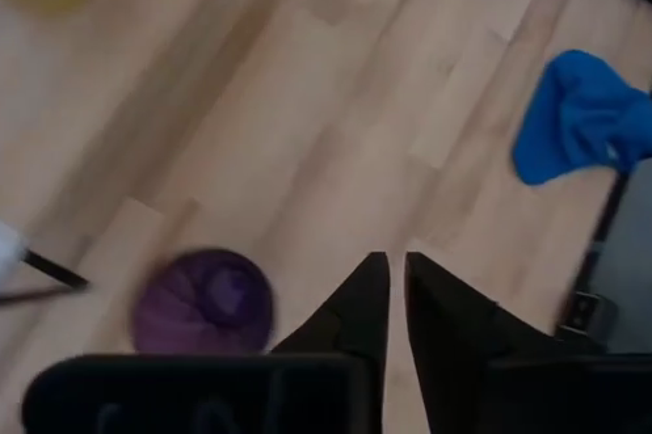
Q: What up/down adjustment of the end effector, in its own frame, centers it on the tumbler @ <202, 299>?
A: Move 0.175 m down.
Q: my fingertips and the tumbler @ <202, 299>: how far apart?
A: That's about 0.352 m.
